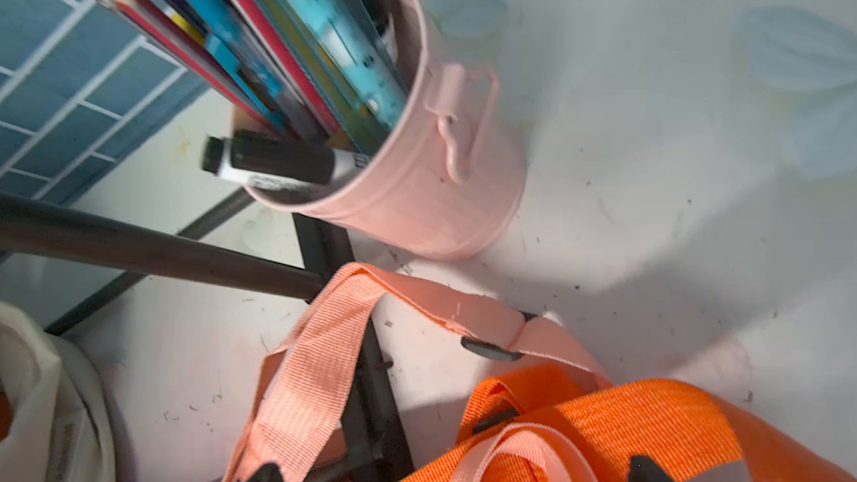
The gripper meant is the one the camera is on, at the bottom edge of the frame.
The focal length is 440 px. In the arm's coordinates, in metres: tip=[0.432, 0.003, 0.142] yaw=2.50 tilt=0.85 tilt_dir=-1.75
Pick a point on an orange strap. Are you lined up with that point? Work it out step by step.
Orange strap: pixel (590, 419)
Where the gripper would land if lowered vertically: (547, 427)
Offset right in the picture: about 0.017 m
Offset up in the picture: about 0.004 m
Picture right, in the arm's axes = (cos(yaw), sin(yaw)) = (cos(2.50), sin(2.50)) = (-0.801, 0.598)
Picture up, in the arm's axes = (-sin(yaw), cos(yaw)) = (-0.598, -0.801)
Move = offset right * picture right + offset up * picture up = 0.017 * (-0.801, 0.598) + 0.004 * (-0.598, -0.801) = (-0.016, 0.007) m
Goal = tip + move = (0.432, 0.003) + (-0.016, 0.007) = (0.416, 0.010) m
Distance to move = sqrt((-0.016)^2 + 0.007^2) = 0.017 m
Lined up (within 0.02 m)? 0.017 < 0.02, so yes
